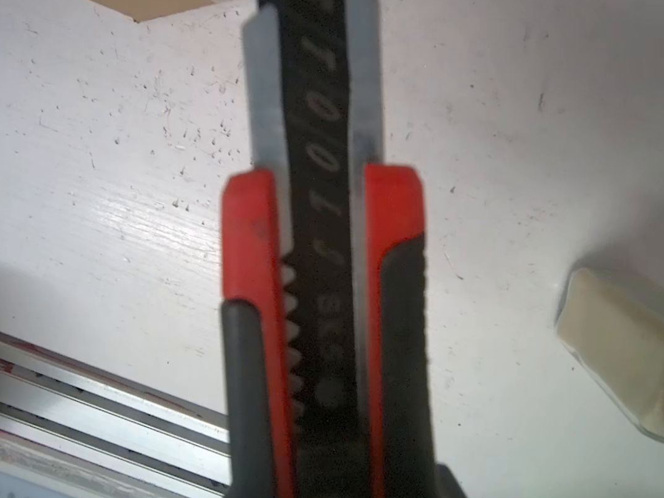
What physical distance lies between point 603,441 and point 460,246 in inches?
5.96

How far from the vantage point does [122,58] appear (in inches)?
8.53

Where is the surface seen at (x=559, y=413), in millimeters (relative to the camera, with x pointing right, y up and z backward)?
(139, -94, -252)

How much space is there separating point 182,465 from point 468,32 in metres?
0.297

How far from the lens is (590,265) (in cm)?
22.7

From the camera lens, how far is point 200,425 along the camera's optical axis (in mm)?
272

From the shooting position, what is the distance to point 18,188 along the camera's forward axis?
0.784ft

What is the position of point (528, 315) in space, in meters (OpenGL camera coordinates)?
(0.113, -0.036, -0.237)

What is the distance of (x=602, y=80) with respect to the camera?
20.2cm

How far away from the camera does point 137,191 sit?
0.770 ft

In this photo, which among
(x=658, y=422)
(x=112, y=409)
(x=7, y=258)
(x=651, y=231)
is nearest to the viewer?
(x=658, y=422)

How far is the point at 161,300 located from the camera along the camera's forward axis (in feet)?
0.824

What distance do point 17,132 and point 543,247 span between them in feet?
0.956

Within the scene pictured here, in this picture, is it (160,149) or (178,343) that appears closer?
(160,149)

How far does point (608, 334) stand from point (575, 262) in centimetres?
5.2

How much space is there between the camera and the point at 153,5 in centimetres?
18.9

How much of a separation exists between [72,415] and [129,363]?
0.184 feet

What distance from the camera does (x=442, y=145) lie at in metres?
0.216

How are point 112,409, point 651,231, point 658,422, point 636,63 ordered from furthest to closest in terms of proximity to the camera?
1. point 112,409
2. point 651,231
3. point 636,63
4. point 658,422

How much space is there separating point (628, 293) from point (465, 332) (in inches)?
3.31

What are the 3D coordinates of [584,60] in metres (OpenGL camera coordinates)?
(0.124, 0.087, -0.201)

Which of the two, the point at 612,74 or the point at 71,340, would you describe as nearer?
the point at 612,74

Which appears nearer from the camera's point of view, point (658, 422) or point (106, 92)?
point (658, 422)
